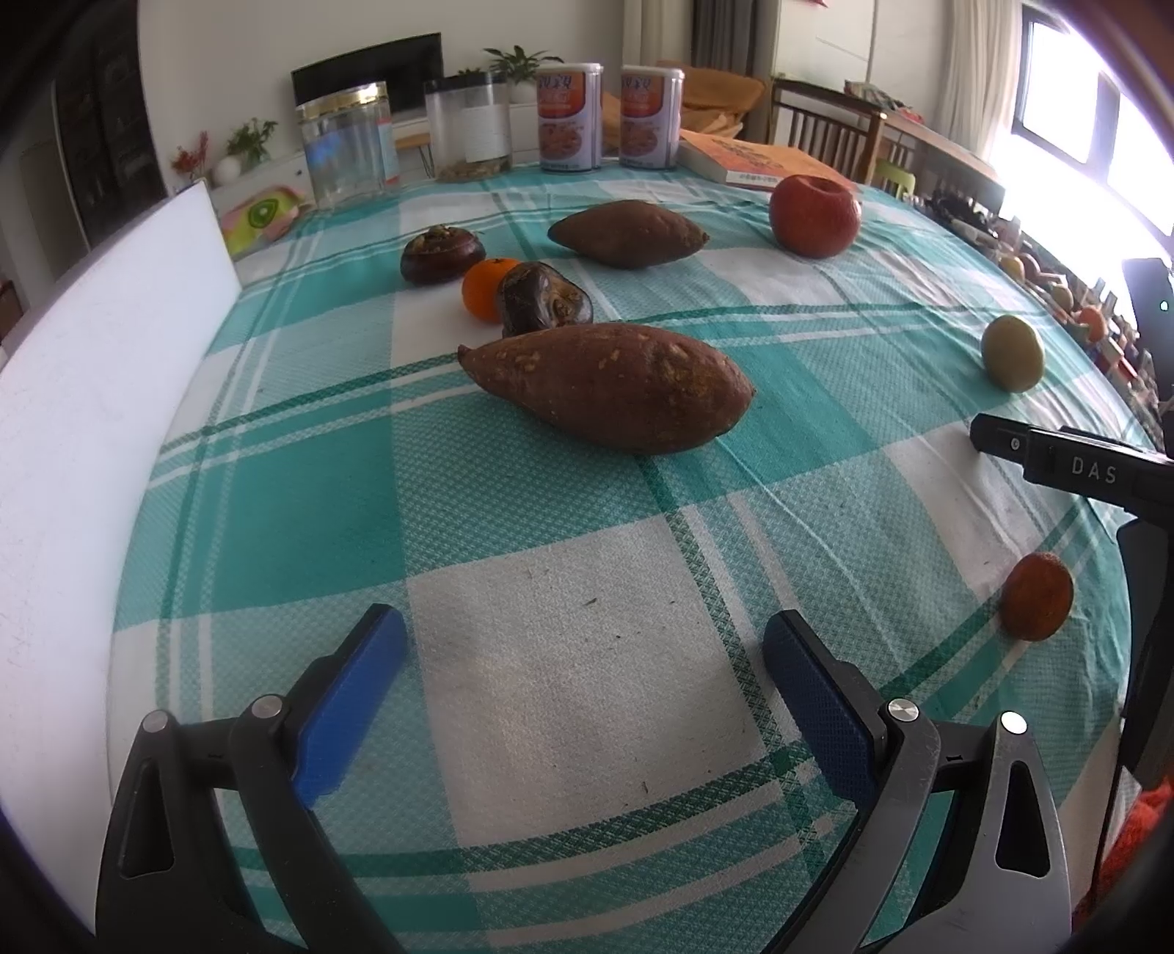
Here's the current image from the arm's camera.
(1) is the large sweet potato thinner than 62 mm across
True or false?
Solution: True
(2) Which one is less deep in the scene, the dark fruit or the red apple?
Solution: The dark fruit
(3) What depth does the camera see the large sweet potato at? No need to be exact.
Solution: ~127 mm
